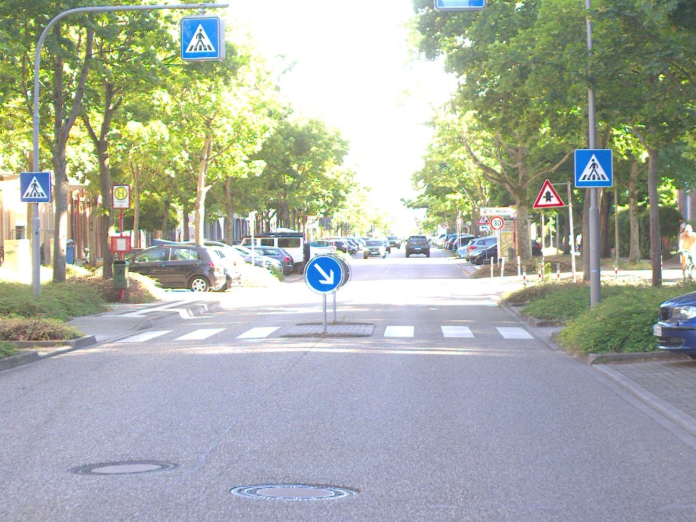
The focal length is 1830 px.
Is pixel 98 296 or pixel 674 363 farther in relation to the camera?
pixel 98 296

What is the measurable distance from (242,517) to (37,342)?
19.1 m

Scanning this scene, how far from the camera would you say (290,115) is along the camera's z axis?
2919 inches

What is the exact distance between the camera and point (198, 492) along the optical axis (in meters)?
11.0

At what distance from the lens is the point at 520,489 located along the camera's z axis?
11212mm

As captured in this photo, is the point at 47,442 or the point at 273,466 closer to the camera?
the point at 273,466

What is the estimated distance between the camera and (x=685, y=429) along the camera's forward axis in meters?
15.0

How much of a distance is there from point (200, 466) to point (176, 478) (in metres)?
0.76

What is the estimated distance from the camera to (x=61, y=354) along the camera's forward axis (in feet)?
86.4

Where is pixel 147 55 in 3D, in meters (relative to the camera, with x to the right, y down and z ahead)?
(-4.43, -4.53, 40.85)

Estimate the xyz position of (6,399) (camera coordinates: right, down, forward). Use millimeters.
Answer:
(-3511, 1419, 19008)

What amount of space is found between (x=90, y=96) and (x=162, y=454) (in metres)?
32.3

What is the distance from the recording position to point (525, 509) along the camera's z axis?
10406mm

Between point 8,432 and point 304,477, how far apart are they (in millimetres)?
4253

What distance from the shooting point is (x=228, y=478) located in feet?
38.4

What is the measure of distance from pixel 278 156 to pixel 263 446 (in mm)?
64276

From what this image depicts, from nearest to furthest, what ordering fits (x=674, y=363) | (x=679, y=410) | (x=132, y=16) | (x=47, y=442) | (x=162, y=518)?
(x=162, y=518), (x=47, y=442), (x=679, y=410), (x=674, y=363), (x=132, y=16)

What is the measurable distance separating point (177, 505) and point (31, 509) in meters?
0.83

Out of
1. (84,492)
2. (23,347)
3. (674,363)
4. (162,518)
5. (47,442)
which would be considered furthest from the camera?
(23,347)

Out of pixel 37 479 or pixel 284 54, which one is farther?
pixel 284 54

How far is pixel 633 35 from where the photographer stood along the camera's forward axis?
90.7 ft

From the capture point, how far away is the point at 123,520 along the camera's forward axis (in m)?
10.0

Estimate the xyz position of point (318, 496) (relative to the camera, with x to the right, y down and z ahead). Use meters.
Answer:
(-0.18, 1.40, 11.01)
